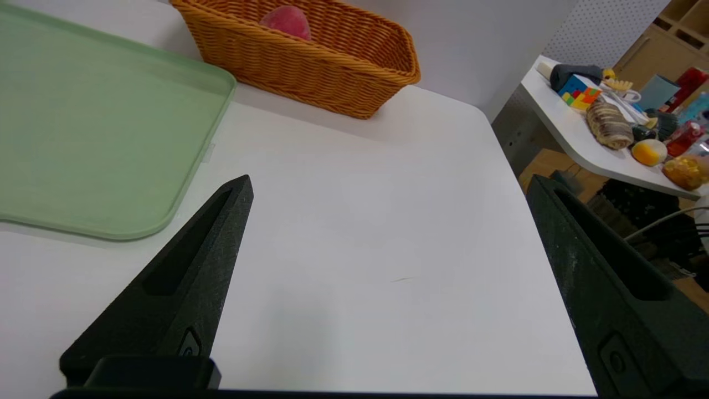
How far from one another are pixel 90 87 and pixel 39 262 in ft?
0.678

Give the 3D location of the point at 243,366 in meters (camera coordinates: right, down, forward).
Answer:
(-0.073, 0.106, 0.231)

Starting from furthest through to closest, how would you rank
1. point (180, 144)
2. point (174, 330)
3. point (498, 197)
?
point (498, 197) > point (180, 144) > point (174, 330)

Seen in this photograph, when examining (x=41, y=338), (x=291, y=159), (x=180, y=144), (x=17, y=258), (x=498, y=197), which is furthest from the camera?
(x=498, y=197)

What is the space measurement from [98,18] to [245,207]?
50.2cm

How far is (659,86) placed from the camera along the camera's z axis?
93.5cm

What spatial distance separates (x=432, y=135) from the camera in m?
0.525

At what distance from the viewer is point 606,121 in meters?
0.736

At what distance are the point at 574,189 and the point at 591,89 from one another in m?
0.824

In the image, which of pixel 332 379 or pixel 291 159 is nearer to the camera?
pixel 332 379

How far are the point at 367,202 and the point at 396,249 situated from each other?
6.1cm

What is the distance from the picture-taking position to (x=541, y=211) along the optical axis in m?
0.110

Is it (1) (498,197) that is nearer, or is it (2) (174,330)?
(2) (174,330)

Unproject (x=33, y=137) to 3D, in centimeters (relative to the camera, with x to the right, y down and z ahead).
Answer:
(-26.8, -5.4, 29.5)

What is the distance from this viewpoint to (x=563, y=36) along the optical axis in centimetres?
119.5

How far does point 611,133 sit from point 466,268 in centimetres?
57.2

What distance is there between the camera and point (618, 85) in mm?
909

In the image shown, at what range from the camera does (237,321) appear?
0.820ft

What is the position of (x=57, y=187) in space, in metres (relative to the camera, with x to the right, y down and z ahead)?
(-0.229, -0.011, 0.272)

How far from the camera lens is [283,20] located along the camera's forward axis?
1.436 ft

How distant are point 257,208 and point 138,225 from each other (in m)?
0.093

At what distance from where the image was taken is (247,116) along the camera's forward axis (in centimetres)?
41.1

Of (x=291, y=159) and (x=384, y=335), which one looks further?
(x=291, y=159)
